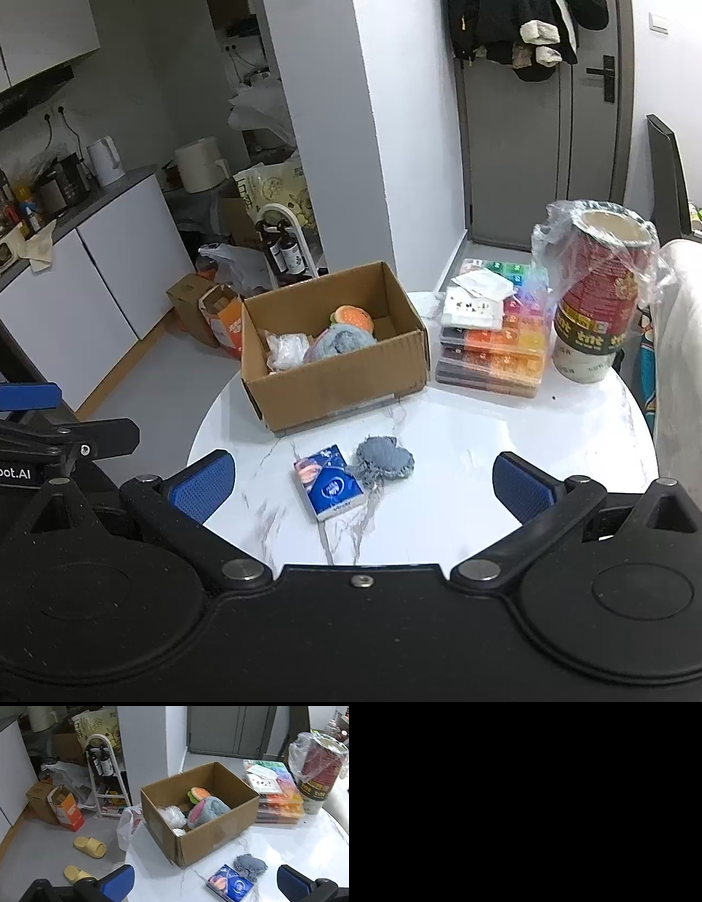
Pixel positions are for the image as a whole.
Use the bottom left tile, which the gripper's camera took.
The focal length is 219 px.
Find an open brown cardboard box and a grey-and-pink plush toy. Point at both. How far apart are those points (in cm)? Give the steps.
Open brown cardboard box: at (209, 830), depth ≈ 39.0 cm
Grey-and-pink plush toy: at (209, 812), depth ≈ 42.5 cm
Difference across the image ≈ 3.2 cm
Depth difference = 42.5 − 39.0 = 3.5 cm
Distance = √(difference across the image² + depth difference²) = √(3.2² + 3.5²) = 4.7 cm
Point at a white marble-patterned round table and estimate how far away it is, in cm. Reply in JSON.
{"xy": [311, 847], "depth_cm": 48.3}
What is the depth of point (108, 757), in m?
1.070
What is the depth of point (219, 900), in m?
0.380
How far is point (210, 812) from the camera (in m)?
0.429
